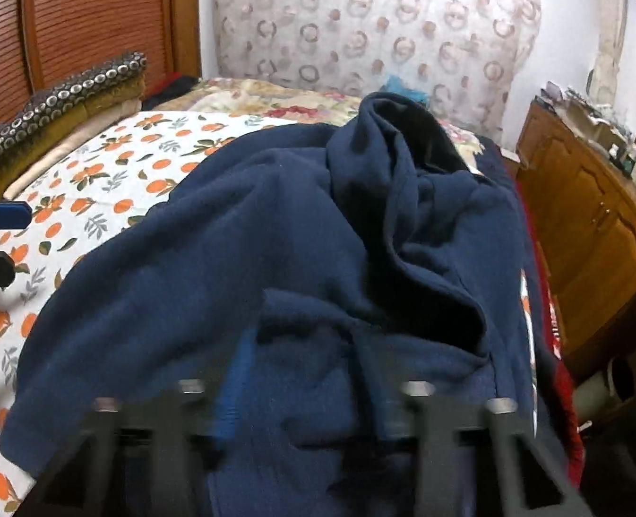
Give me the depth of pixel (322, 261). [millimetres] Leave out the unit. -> 122
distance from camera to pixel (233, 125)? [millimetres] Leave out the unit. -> 326
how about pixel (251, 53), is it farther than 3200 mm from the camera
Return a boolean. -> false
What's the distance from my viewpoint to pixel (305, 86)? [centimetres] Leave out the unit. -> 186.4
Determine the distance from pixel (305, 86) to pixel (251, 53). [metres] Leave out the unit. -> 0.501
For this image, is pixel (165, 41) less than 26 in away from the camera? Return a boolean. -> false
